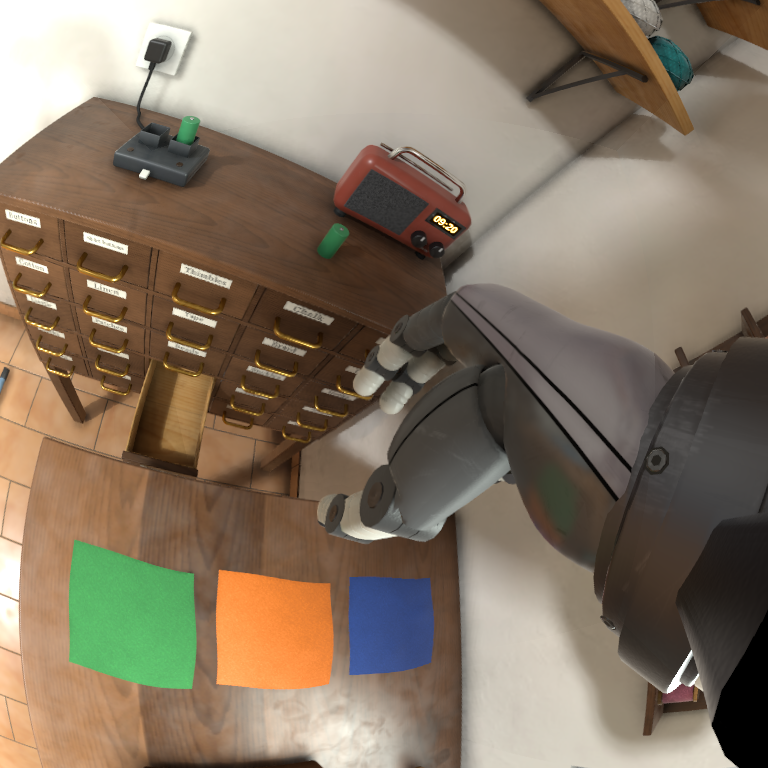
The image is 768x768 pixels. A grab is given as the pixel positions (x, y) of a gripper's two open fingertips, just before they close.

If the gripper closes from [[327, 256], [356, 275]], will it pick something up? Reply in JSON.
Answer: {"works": false, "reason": "misses"}

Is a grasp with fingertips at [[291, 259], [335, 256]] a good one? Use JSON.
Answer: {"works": false, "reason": "finger_hits_object"}

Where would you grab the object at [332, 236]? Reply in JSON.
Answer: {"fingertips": [[316, 234], [344, 253]]}

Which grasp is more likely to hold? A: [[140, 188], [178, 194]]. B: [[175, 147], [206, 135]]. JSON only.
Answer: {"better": "B", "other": "misses"}

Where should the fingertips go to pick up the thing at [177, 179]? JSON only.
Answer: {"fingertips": [[172, 129], [205, 138]]}

